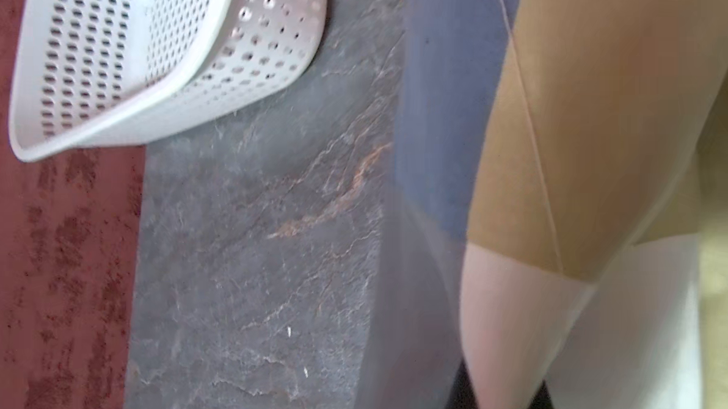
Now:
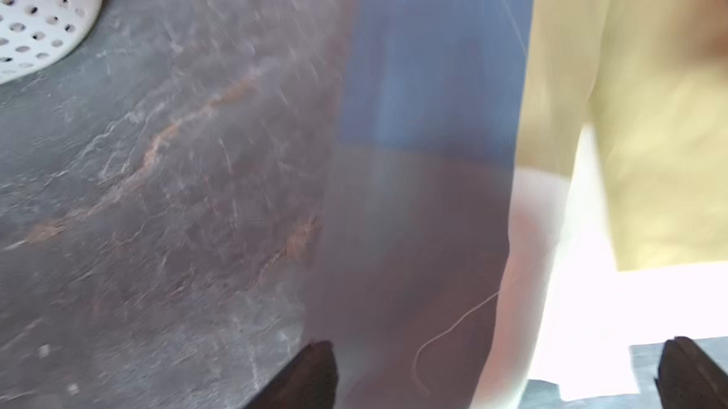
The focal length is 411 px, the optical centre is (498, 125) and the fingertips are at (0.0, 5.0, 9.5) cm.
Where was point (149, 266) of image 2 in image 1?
[355, 284]
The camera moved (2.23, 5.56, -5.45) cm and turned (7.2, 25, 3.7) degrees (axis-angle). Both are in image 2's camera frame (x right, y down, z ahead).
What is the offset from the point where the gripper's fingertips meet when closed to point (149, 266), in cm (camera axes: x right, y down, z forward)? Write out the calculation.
Match in image 1: (355, 284)
Lens distortion: small
With the camera's turn undone = (355, 284) rotated by (-7.2, -25, -3.7) degrees = (94, 432)
Shift in y = 432 - 266 = 166 px
Pixels from centre = 432 - 125 = 307 px
Depth = (focal length * move down - pixels from centre * move ahead) / shift = (411 * 5.56 - 307 * (-5.45)) / 166 = (2285.16 - (-1673.15)) / 166 = 3958.31 / 166 = 23.8 cm
Right of the camera ≈ -20.3 cm
Down from the camera ≈ 7.7 cm
From the fingertips = (right, down, depth) - fingertips = (-20.3, 7.7, 23.8) - (0.0, 5.0, 9.5) = (-20.3, 2.7, 14.3) cm
If I closed now, would that point be between the fingertips? no
